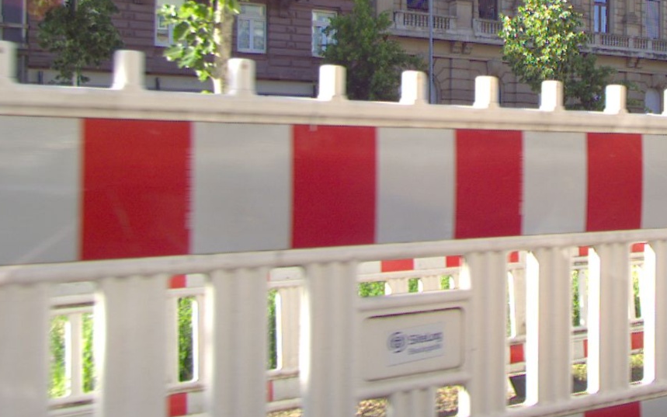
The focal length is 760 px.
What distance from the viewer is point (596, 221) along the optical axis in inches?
73.8

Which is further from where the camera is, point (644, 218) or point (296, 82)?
point (296, 82)

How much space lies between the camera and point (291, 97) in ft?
97.8

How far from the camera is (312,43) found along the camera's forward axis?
100 ft

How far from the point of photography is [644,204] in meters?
1.96

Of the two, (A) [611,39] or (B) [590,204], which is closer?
(B) [590,204]

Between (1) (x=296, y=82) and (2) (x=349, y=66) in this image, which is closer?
(2) (x=349, y=66)

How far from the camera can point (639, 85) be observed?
1443 inches

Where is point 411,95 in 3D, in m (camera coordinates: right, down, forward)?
(3.37, -4.63, 32.25)

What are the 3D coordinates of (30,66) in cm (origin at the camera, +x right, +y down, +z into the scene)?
(-984, -455, 2662)

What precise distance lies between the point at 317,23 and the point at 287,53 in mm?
1965

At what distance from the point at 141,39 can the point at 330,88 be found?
6796mm

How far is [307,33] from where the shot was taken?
1180 inches

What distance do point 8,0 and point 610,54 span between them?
2580cm

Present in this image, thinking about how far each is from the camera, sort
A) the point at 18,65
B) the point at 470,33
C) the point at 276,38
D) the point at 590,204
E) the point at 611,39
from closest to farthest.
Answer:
1. the point at 590,204
2. the point at 18,65
3. the point at 276,38
4. the point at 470,33
5. the point at 611,39

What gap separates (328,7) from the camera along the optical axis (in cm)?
3062

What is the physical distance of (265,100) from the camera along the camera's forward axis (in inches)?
1160

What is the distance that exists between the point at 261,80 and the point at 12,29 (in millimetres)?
8349

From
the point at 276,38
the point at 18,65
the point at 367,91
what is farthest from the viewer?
the point at 276,38

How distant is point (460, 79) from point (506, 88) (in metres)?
2.58

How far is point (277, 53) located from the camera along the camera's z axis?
2957 cm

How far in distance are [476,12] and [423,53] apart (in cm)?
733

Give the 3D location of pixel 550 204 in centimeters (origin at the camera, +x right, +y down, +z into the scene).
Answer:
(53, -1, 182)
